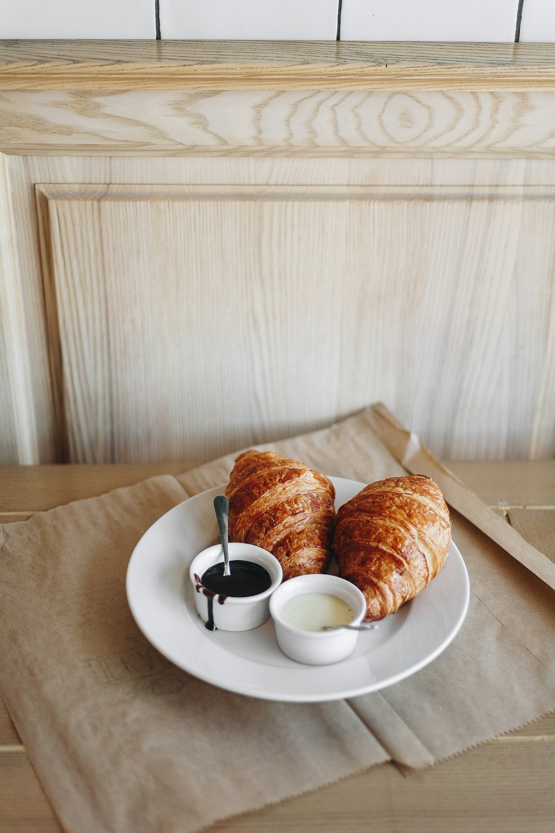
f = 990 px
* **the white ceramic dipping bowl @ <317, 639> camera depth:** 72 centimetres
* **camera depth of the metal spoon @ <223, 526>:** 81 centimetres
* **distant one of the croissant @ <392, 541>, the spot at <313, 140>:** the spot at <313, 140>
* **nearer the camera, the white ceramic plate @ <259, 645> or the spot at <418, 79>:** the white ceramic plate @ <259, 645>
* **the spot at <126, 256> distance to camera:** 98 centimetres
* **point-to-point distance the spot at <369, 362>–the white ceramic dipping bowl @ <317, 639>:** 41 centimetres
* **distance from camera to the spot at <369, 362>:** 106 centimetres
